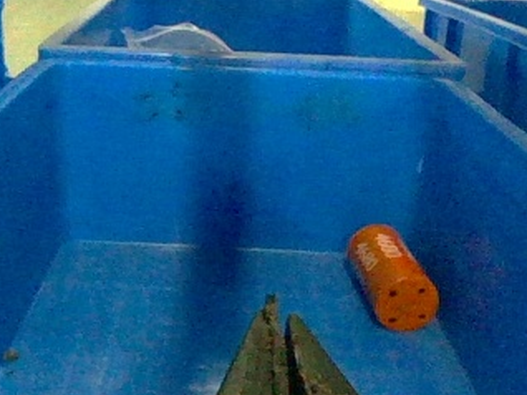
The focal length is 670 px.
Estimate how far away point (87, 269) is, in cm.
52.2
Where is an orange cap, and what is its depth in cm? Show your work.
Pixel: (393, 276)
Edges: (355, 232), (423, 328)
Apparent size = sqrt((423 - 355)^2 + (328 - 232)^2) = 118 px
True size: about 8.7 cm
Distance from the camera = focal length * true size / apparent size = 670 * 8.7 / 118 = 49.4 cm
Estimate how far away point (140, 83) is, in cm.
51.7
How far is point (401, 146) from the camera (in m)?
0.525
